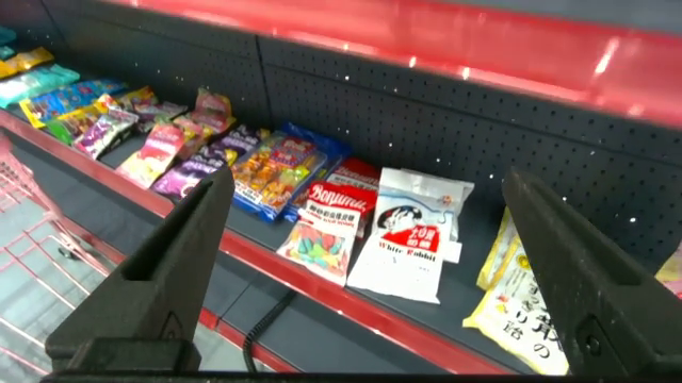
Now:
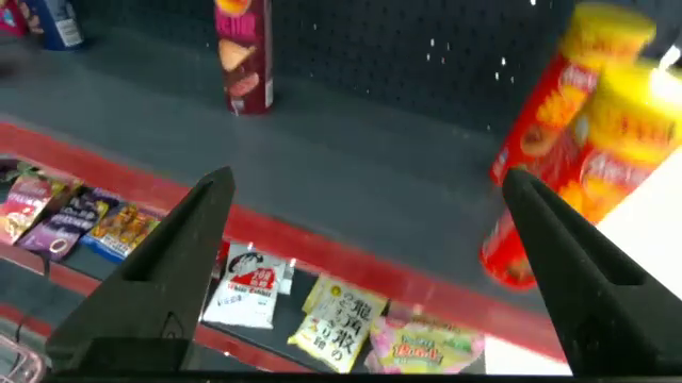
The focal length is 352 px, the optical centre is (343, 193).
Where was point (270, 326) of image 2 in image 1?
[435, 300]
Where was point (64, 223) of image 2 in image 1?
[194, 169]
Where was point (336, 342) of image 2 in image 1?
[538, 331]
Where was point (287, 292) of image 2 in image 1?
[454, 259]
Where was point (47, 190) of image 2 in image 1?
[179, 137]
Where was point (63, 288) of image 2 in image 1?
hidden
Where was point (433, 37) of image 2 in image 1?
out of view
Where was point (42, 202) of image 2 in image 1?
[174, 148]
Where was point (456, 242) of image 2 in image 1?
out of view
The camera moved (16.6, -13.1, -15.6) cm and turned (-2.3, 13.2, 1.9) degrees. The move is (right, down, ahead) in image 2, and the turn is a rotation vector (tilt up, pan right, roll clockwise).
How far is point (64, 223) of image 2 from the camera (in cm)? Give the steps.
Match in image 1: (194, 169)
Lens distortion: small
With the camera's turn undone = (194, 169) rotated by (2.3, -13.2, -1.9) degrees = (84, 157)
Shift in y = 157 - 223 = -66 px
Pixels from centre = 157 - 193 = -36 px
Depth = (focal length * move down - pixels from centre * move ahead) / shift = (352 * (-13.1) - (-36) * (-15.6)) / (-66) = (-4611.2 - 561.6) / (-66) = -5172.8 / (-66) = 78.4 cm
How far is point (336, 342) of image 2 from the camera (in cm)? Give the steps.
Match in image 1: (538, 331)
Lens distortion: small
With the camera's turn undone = (538, 331) rotated by (2.3, -13.2, -1.9) degrees = (444, 299)
Shift in x = 444 - 336 = 108 px
Pixels from centre = 444 - 343 = 101 px
Depth = (focal length * move right - pixels from centre * move ahead) / shift = (352 * 16.6 - 101 * (-15.6)) / 108 = (5843.2 - (-1575.6)) / 108 = 7418.8 / 108 = 68.7 cm
